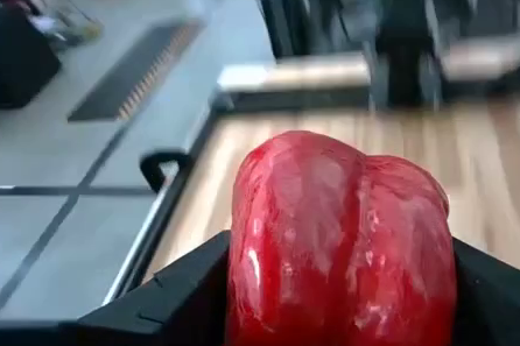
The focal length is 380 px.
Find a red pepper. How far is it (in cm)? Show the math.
Position in the image: (343, 261)
Endpoints: (229, 257), (456, 280)
Apparent size = √((456 - 229)² + (280 - 257)²) = 228 px
Real size ≈ 5.0 cm
Depth = focal length × real size / apparent size = 380 × 5.0 / 228 = 8.3 cm
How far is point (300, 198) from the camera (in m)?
0.080
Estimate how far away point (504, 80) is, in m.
0.633
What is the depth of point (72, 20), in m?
3.642
